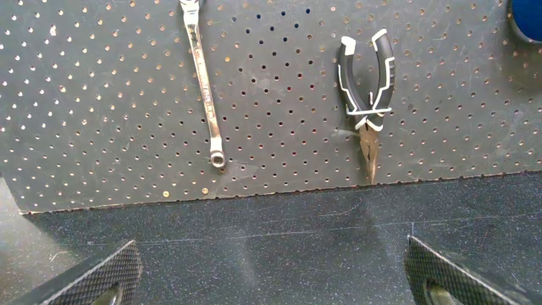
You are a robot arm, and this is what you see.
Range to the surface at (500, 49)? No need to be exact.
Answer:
About 29 cm.
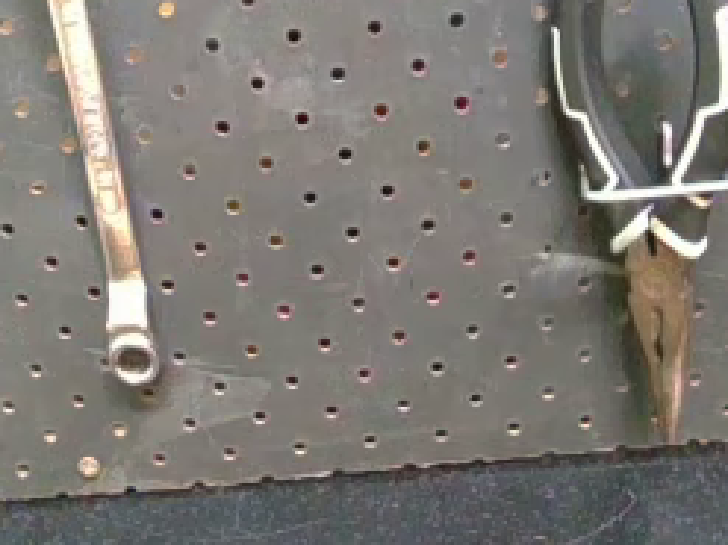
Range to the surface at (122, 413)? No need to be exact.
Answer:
About 34 cm.
